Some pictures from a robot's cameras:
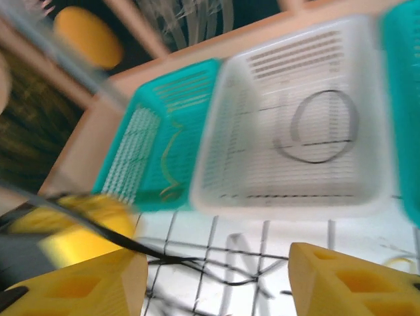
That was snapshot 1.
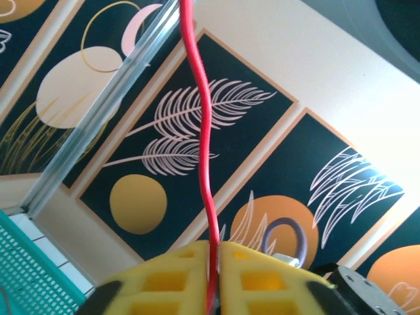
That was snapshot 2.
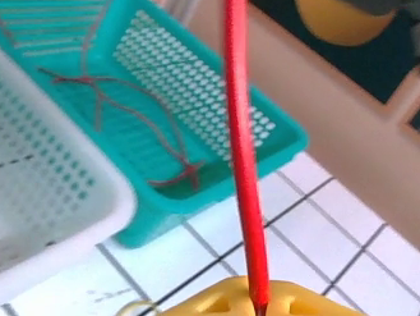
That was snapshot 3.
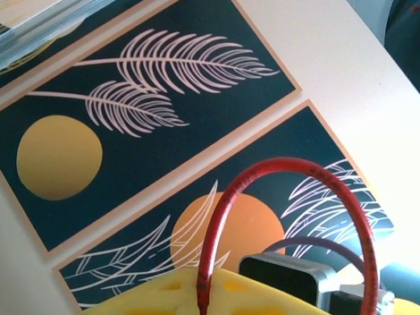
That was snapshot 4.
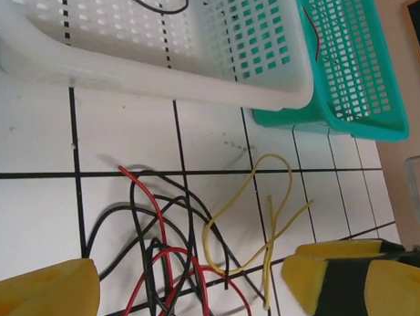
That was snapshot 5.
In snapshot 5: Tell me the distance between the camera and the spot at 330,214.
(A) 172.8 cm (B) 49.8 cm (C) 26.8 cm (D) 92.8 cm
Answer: (B)
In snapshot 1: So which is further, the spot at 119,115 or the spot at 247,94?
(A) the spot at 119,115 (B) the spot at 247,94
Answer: (A)
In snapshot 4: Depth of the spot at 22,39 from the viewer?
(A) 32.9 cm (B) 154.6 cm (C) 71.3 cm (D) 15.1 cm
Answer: (C)
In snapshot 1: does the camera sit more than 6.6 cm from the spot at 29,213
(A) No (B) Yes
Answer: (B)
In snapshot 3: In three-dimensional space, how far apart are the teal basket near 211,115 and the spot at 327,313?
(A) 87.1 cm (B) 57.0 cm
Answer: (B)
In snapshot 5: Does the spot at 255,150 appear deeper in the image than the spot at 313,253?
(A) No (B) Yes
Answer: (B)
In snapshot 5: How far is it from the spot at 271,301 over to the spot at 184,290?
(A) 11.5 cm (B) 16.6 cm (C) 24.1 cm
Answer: (A)
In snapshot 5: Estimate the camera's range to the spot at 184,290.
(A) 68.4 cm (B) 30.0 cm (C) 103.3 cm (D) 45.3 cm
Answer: (B)
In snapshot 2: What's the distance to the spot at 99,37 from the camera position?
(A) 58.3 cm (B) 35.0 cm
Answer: (A)
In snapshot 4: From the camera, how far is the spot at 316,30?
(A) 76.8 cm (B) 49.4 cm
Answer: (A)
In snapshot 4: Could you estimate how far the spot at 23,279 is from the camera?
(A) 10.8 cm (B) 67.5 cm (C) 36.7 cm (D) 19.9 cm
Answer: (B)
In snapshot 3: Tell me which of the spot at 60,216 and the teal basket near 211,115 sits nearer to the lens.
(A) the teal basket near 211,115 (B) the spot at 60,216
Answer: (B)
